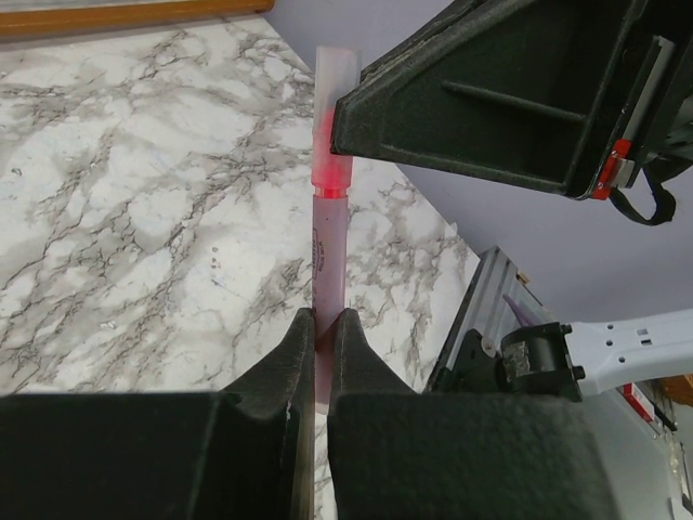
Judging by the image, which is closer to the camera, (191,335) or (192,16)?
(191,335)

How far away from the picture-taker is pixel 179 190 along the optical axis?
0.421 metres

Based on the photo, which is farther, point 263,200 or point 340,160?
point 263,200

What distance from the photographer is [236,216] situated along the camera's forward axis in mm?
450

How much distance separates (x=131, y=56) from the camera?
463mm

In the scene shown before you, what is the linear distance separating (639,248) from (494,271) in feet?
0.721

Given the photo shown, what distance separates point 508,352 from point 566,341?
59 mm

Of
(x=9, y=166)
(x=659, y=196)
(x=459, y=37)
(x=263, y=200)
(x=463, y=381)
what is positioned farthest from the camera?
(x=463, y=381)

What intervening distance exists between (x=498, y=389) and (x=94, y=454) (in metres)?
0.489

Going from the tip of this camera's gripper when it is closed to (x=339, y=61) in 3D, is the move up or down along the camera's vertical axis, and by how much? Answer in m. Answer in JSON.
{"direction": "up", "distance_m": 0.075}

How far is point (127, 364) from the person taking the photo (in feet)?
1.052

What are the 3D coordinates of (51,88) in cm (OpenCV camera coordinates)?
(-27.6, -16.3, 38.8)

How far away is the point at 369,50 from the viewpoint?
0.647 meters

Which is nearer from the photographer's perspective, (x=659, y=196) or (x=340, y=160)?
(x=340, y=160)

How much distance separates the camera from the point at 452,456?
0.032m

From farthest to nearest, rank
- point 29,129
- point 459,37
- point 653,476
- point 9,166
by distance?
point 653,476 > point 29,129 > point 9,166 > point 459,37

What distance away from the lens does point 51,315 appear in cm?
30.5

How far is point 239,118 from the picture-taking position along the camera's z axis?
1.714 feet

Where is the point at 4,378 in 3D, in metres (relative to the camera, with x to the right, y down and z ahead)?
(-0.225, 0.074, 0.273)

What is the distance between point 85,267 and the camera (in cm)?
33.5

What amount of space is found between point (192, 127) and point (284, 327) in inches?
9.70

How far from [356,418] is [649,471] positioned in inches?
36.45

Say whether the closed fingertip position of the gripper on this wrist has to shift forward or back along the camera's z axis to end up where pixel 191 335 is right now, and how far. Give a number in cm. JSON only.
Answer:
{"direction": "forward", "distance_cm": 21.2}

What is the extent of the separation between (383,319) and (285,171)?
0.715ft

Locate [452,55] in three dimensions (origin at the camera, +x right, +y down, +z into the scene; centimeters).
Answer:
(2.9, -5.9, 11.8)

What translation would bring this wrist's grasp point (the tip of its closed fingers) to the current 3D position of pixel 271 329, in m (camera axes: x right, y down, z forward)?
(-0.070, 0.044, 0.262)

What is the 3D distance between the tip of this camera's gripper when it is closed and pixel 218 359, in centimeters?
25.0
